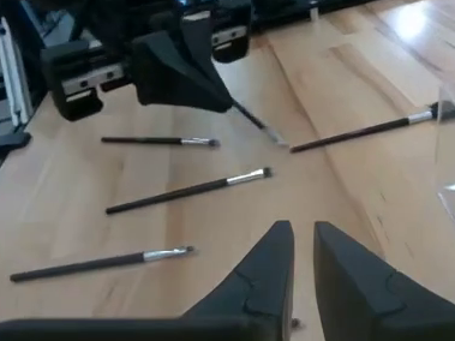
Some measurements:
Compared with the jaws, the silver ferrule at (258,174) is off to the left.
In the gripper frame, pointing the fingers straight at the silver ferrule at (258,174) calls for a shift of 17mm left and 59mm down.
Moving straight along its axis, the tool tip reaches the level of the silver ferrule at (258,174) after 203mm.
